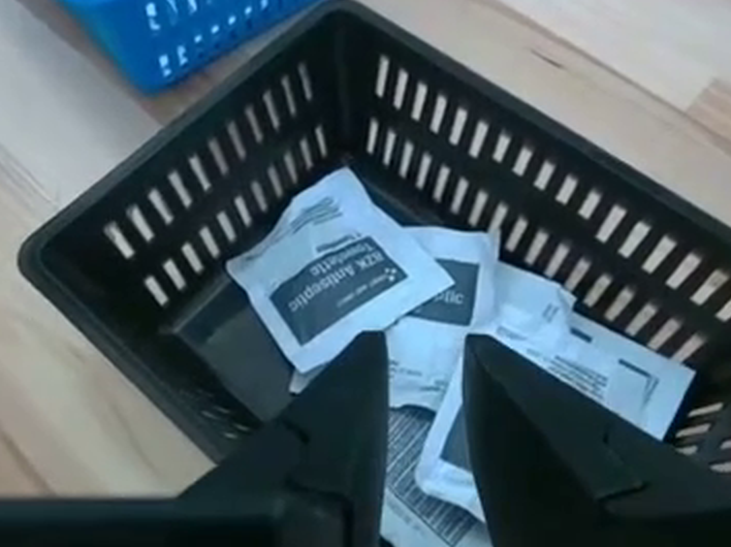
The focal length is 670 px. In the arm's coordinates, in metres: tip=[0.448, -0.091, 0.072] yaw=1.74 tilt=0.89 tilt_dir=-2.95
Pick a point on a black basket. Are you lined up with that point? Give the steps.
Black basket: pixel (350, 98)
Spot straight below the gripper: (410, 452)
Offset right in the picture: about -0.016 m
Offset up in the picture: about 0.102 m
Picture right, in the arm's axes = (cos(yaw), sin(yaw)) = (cos(1.74), sin(1.74)) = (-0.168, 0.986)
Picture up, in the arm's axes = (-sin(yaw), cos(yaw)) = (-0.986, -0.168)
Move = offset right * picture right + offset up * picture up = -0.016 * (-0.168, 0.986) + 0.102 * (-0.986, -0.168) = (-0.098, -0.033) m
Goal = tip + move = (0.448, -0.091) + (-0.098, -0.033) = (0.350, -0.124) m
Length of the move = sqrt((-0.098)^2 + (-0.033)^2) = 0.103 m
Lined up (within 0.02 m)? 0.103 >= 0.02, so no
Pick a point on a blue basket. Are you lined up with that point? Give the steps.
Blue basket: pixel (188, 7)
Spot straight below the gripper: (410, 452)
Offset right in the picture: about -0.067 m
Offset up in the picture: about 0.134 m
Picture right, in the arm's axes = (cos(yaw), sin(yaw)) = (cos(1.74), sin(1.74)) = (-0.168, 0.986)
Picture up, in the arm's axes = (-sin(yaw), cos(yaw)) = (-0.986, -0.168)
Move = offset right * picture right + offset up * picture up = -0.067 * (-0.168, 0.986) + 0.134 * (-0.986, -0.168) = (-0.121, -0.089) m
Goal = tip + move = (0.448, -0.091) + (-0.121, -0.089) = (0.327, -0.180) m
Length of the move = sqrt((-0.121)^2 + (-0.089)^2) = 0.150 m
Lined up (within 0.02 m)? 0.150 >= 0.02, so no
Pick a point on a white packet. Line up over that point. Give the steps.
White packet: pixel (341, 271)
Spot straight below the gripper: (410, 452)
Offset right in the picture: about -0.019 m
Offset up in the picture: about 0.052 m
Picture right, in the arm's axes = (cos(yaw), sin(yaw)) = (cos(1.74), sin(1.74)) = (-0.168, 0.986)
Picture up, in the arm's axes = (-sin(yaw), cos(yaw)) = (-0.986, -0.168)
Move = offset right * picture right + offset up * picture up = -0.019 * (-0.168, 0.986) + 0.052 * (-0.986, -0.168) = (-0.048, -0.027) m
Goal = tip + move = (0.448, -0.091) + (-0.048, -0.027) = (0.400, -0.118) m
Length of the move = sqrt((-0.048)^2 + (-0.027)^2) = 0.055 m
Lined up already (within 0.02 m)? 0.055 >= 0.02, so no
